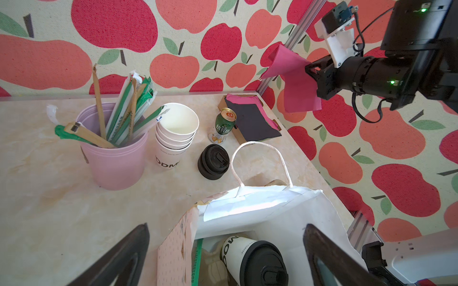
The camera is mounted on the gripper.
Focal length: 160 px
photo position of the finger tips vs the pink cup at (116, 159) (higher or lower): Lower.
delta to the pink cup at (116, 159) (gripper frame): Left 0.188 meters / down 0.066 meters / forward 0.178 meters.
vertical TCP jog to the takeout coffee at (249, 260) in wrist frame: Down 0.201 meters.
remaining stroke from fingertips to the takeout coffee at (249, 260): 0.093 meters.
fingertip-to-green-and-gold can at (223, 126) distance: 0.415 meters.
